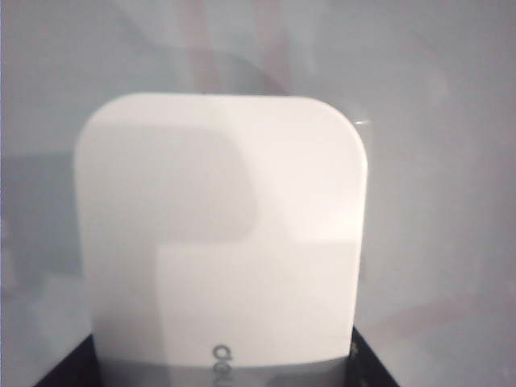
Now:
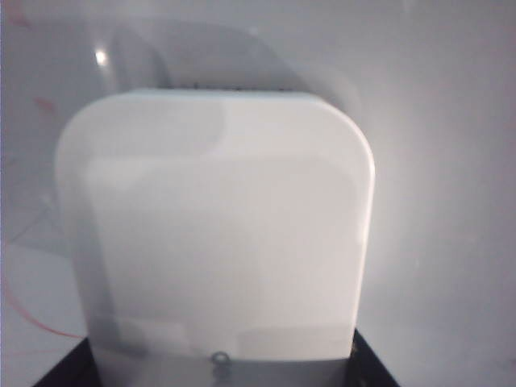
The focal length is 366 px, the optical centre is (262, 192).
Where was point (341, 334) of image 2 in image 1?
moved
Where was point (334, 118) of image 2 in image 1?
moved
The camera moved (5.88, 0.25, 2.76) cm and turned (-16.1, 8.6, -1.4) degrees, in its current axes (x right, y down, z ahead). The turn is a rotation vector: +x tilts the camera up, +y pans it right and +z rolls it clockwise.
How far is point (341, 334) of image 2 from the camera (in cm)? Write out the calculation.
Match in image 1: it moved, so can't triangulate
Depth by eye ≈ 8.6 cm
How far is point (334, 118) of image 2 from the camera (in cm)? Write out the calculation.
Match in image 1: it moved, so can't triangulate
Depth by eye ≈ 7.2 cm
